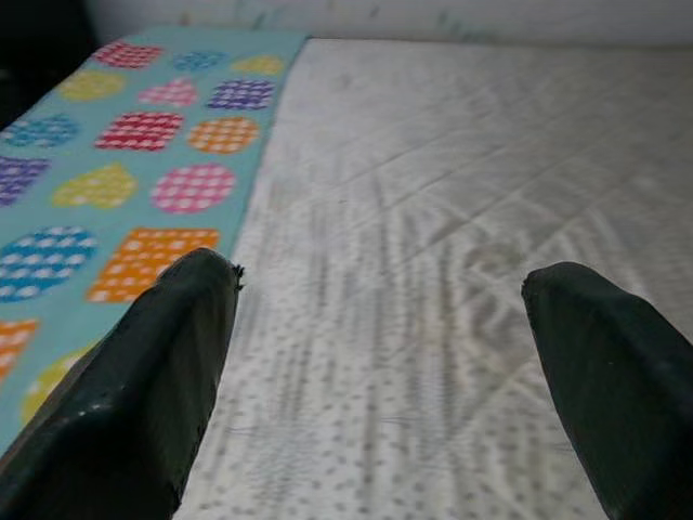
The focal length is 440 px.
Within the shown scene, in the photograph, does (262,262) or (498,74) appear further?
(498,74)

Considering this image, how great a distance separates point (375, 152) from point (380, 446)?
50.7 centimetres

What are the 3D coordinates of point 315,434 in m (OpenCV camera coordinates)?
(-0.029, 0.160, 0.397)

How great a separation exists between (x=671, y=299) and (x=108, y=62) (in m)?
1.146

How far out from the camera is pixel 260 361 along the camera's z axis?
17.78 inches

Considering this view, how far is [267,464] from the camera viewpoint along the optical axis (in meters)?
0.378

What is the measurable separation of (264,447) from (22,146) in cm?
70.5

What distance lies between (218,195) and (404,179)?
0.951 ft

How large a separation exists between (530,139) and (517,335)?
1.532 feet

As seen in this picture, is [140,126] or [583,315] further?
[140,126]

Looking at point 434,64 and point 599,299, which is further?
point 434,64

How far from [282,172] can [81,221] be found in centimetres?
29.8

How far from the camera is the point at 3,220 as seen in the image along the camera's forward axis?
24.27 inches

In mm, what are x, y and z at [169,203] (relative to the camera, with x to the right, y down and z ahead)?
(-265, -81, 650)

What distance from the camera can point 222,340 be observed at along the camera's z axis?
0.294 ft

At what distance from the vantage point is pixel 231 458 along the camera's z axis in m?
0.381

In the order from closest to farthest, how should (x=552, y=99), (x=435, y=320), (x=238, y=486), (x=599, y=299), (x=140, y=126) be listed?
1. (x=599, y=299)
2. (x=238, y=486)
3. (x=435, y=320)
4. (x=140, y=126)
5. (x=552, y=99)

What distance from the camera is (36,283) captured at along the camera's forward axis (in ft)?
1.745

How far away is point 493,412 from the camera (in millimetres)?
413

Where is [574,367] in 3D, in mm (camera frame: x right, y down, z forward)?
(43, 21, 83)

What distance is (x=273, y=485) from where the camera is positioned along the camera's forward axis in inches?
14.37

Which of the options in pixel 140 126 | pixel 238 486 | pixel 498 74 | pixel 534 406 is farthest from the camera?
pixel 498 74

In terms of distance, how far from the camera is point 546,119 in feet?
2.813
